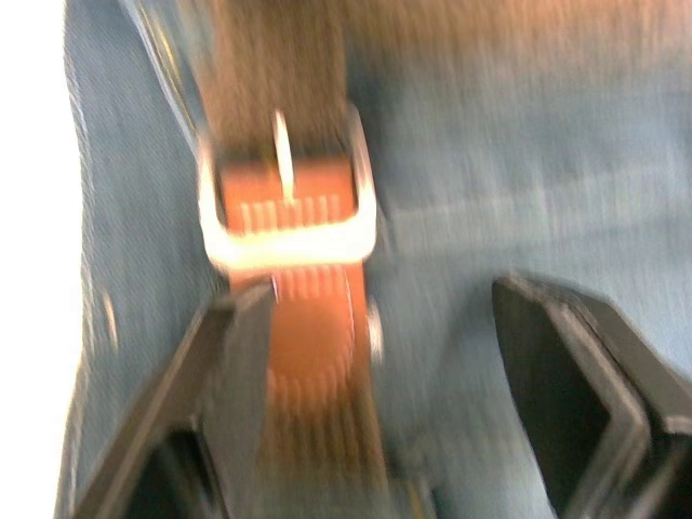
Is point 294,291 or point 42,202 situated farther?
point 42,202

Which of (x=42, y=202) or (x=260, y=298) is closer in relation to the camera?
(x=260, y=298)

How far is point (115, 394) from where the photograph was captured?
10.1cm

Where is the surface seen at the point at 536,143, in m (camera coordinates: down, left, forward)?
(-0.030, -0.050, 0.113)

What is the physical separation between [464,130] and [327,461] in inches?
3.49

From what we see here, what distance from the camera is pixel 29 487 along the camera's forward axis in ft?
0.32

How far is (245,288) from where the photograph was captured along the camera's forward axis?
95 millimetres

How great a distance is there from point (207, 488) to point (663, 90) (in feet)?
0.47

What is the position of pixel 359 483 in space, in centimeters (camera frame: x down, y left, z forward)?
(5.0, -0.3, 9.3)

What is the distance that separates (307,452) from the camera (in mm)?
93

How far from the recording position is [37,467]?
0.10 m

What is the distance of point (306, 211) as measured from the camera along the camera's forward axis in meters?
0.10

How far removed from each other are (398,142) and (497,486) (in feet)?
0.28

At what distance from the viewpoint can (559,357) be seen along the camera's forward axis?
0.07 metres

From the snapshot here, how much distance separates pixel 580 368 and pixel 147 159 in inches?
4.48

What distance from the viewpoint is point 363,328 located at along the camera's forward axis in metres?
0.10

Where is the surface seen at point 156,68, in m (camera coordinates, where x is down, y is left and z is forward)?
(-0.054, 0.055, 0.122)

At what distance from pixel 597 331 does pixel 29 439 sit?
0.12 meters

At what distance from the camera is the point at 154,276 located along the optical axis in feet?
0.35
